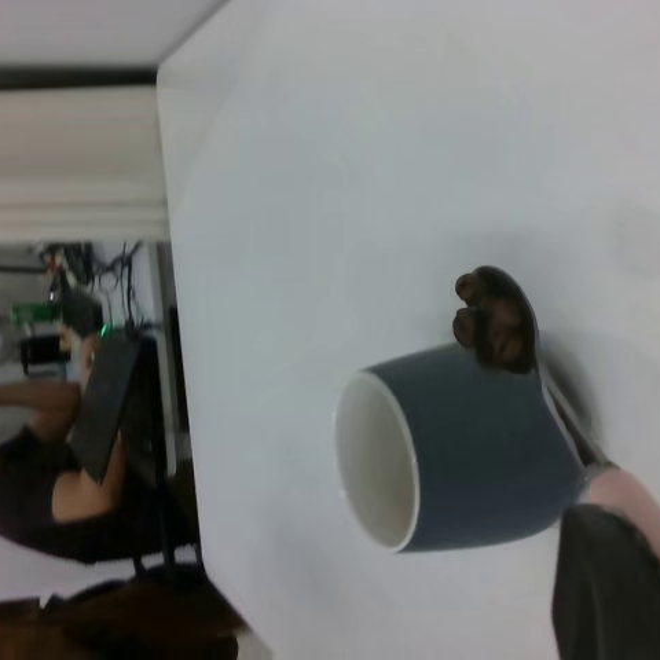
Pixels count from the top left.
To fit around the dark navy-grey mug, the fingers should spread 3.9 inches.
